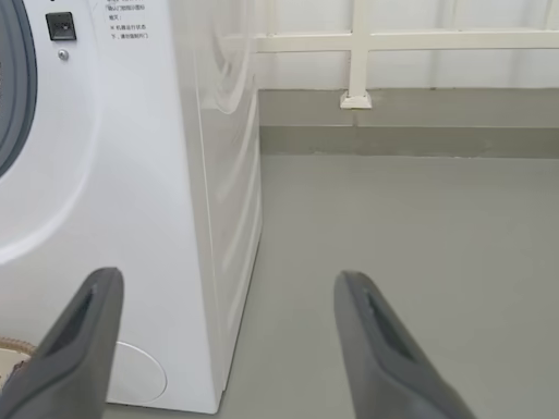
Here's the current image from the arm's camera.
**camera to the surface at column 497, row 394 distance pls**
0.69m

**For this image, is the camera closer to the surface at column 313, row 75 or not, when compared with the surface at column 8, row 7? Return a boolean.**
false

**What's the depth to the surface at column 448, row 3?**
1.22m

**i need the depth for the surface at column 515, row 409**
0.67m

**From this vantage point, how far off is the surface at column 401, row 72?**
1.39m

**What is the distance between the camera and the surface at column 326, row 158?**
1.26m

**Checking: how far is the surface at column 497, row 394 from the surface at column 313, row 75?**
0.86m

